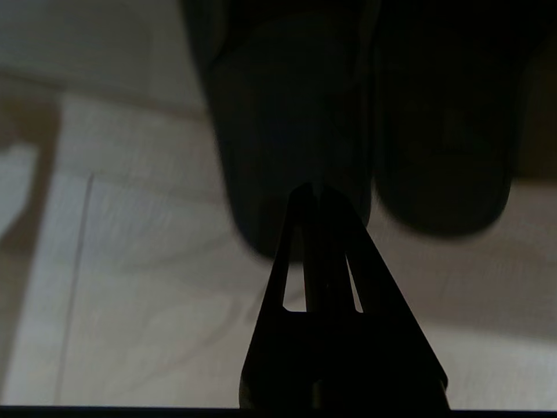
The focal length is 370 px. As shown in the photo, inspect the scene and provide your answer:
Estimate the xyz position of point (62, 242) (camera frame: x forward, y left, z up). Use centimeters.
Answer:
(27.2, 15.5, -2.4)

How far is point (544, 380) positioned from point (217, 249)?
0.318 m

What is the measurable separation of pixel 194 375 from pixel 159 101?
210mm

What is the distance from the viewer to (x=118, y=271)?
27.9 cm

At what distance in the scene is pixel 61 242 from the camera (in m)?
0.272

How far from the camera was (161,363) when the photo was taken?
0.290 meters

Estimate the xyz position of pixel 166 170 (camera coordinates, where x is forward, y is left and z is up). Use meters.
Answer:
(0.275, 0.081, 0.028)

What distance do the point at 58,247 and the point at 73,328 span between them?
0.202 feet

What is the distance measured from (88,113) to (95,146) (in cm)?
2.3

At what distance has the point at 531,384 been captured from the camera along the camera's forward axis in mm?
329

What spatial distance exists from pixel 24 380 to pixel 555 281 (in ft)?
1.443

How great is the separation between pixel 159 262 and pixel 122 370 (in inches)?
3.51

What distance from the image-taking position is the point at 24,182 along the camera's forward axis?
265 millimetres

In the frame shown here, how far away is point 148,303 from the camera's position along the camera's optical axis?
0.284 meters

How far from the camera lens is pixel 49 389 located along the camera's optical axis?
0.282 meters

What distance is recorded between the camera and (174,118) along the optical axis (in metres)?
0.272

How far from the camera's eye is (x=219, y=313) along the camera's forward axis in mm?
291

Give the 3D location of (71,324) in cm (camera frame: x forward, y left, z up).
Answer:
(27.9, 15.4, -8.6)
